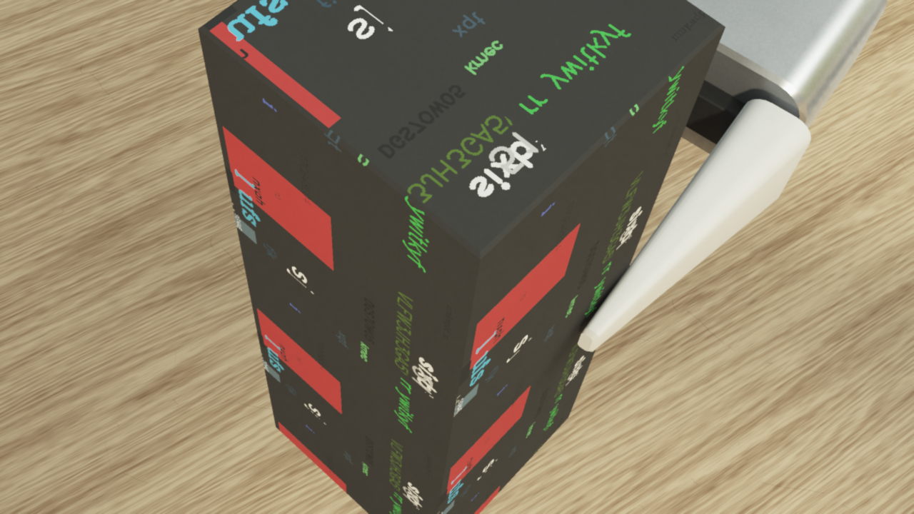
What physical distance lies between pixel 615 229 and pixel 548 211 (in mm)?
58

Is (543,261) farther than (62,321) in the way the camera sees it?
No

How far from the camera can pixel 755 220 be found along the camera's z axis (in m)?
0.741

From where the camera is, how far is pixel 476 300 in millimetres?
208

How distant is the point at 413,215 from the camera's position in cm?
20.1

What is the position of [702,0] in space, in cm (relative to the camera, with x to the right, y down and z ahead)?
(6.9, -7.2, 32.8)

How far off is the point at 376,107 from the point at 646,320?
0.503 m

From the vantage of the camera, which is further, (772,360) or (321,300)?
(772,360)

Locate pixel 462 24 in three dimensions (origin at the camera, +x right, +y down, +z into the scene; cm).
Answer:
(0.1, -4.3, 21.6)

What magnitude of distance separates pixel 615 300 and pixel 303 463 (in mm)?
364

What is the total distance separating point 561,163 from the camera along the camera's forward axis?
20.3 centimetres

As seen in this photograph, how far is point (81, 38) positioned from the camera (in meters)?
0.861

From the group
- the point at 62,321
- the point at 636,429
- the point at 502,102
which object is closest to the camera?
the point at 502,102

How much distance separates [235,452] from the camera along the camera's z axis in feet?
2.068

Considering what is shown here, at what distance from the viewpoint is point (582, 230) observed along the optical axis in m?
0.237

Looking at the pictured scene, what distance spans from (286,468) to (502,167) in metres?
0.452

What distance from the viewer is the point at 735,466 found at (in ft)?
2.048
